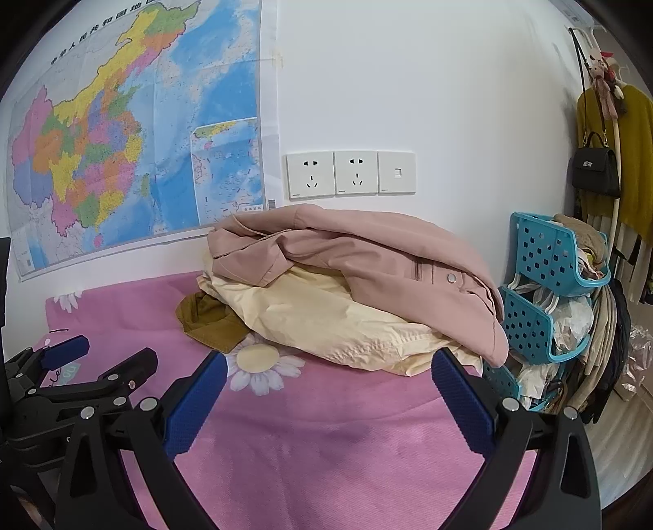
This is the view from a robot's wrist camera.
From the spot at (431, 273), how far is the spot at (244, 267) in cm? -> Estimated: 25.7 cm.
From where this photo was taken, how far away is the spot at (431, 273) in cm? -> Close to 33.2 cm.
Could you estimate how far the spot at (213, 385) is from the camera in cm? -> Estimated at 9.2 cm.
Estimate the true distance between the spot at (213, 385) and the spot at (294, 93). Measure in cm. -> Roughly 46.6 cm.
Is the spot at (222, 270) more distant from the camera than 72 cm? (yes/no) -> No
